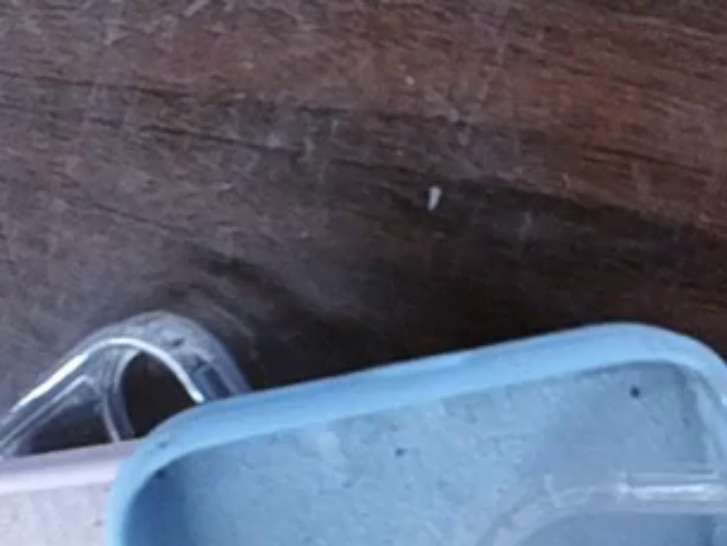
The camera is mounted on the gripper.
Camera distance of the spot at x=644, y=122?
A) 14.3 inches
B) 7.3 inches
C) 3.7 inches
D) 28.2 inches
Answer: C
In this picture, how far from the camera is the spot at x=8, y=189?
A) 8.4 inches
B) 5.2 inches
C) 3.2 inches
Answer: B
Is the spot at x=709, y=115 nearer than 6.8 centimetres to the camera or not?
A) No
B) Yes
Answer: A
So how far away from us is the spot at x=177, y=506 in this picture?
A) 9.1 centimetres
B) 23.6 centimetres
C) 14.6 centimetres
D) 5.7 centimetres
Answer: A
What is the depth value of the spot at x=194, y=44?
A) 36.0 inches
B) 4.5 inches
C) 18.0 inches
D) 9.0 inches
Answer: B
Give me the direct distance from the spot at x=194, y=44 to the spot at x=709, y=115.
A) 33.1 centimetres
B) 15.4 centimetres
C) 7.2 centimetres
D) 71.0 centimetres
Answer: C
